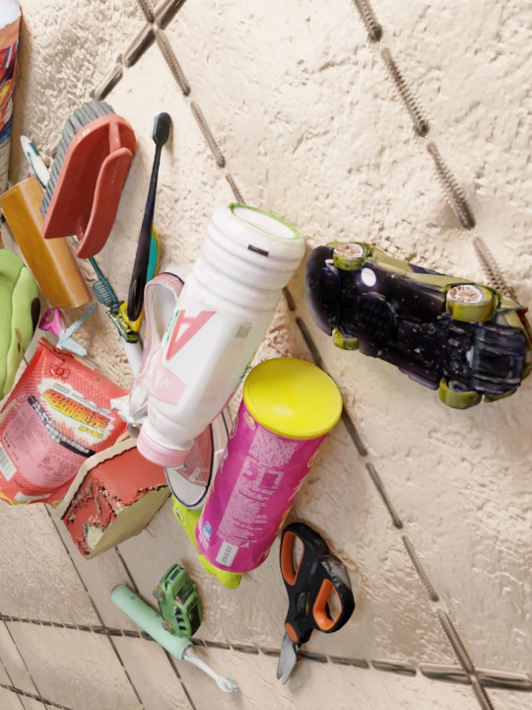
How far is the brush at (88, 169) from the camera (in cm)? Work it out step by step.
Edge pixels: (119, 115), (77, 257)
True span across the view ≈ 12.5 cm
Apparent span = √((119 - 77)² + (257 - 115)²) = 148 px
Focal length ≈ 900 px
Depth = focal length · true span / apparent span = 900 · 12.5 / 148 = 76.0 cm
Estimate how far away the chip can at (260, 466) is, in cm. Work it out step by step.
Edge pixels: (310, 363), (210, 564)
True span across the view ≈ 17.9 cm
Apparent span = √((310 - 210)² + (564 - 363)²) = 225 px
Depth = focal length · true span / apparent span = 900 · 17.9 / 225 = 71.6 cm
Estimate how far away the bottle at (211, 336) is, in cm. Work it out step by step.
Edge pixels: (269, 213), (151, 461)
True span across the view ≈ 19.7 cm
Apparent span = √((269 - 151)² + (461 - 213)²) = 275 px
Depth = focal length · true span / apparent span = 900 · 19.7 / 275 = 64.5 cm
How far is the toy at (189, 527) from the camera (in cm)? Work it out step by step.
Edge pixels: (173, 494), (233, 589)
True span across the view ≈ 10.9 cm
Apparent span = √((233 - 173)² + (589 - 494)²) = 112 px
Depth = focal length · true span / apparent span = 900 · 10.9 / 112 = 87.6 cm
